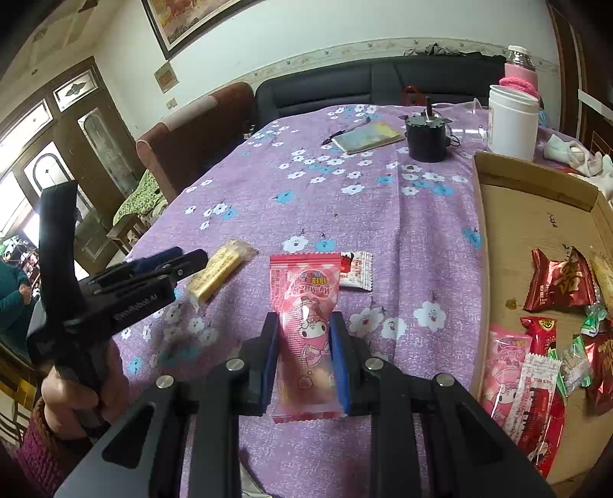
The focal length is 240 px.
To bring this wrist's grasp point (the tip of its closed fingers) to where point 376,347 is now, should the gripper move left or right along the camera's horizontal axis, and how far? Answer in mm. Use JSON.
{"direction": "right", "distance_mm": 47}

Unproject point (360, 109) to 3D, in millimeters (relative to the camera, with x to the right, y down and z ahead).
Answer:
(130, -345, 459)

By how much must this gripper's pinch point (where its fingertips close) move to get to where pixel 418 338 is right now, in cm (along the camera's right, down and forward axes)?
(7.5, 1.7, 0.8)

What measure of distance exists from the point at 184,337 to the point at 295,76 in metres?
1.619

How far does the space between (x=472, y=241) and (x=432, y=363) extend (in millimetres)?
116

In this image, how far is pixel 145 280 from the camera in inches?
5.30

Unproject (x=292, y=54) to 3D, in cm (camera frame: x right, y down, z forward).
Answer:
(-8.4, -141.9, 119.3)

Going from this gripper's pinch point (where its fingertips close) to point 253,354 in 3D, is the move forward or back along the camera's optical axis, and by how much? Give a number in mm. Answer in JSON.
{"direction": "back", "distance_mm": 43}

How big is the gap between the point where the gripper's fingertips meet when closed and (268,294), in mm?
84

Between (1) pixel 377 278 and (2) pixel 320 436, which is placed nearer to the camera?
(2) pixel 320 436

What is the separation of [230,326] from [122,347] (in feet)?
0.546

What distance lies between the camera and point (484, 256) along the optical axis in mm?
133

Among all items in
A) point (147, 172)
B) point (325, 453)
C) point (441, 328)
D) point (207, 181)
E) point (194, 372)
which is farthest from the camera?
point (147, 172)

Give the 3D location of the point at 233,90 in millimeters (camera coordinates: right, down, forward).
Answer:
(-518, -1218, 1345)

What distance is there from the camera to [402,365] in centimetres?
13.1

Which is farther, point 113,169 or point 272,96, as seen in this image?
point 113,169

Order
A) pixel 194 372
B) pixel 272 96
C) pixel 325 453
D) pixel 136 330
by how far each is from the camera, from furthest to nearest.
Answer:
pixel 272 96 → pixel 136 330 → pixel 194 372 → pixel 325 453

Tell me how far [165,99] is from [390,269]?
2.786 meters

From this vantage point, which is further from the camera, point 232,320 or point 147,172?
point 147,172

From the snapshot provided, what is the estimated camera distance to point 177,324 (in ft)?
0.693

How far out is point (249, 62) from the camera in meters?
1.308

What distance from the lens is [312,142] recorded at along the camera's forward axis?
41.8 cm

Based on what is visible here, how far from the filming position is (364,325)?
0.159 metres

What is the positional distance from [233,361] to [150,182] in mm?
2711

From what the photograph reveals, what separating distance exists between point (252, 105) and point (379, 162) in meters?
1.598

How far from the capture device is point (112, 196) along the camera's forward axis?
7.215 ft

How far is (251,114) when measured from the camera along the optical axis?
1464mm
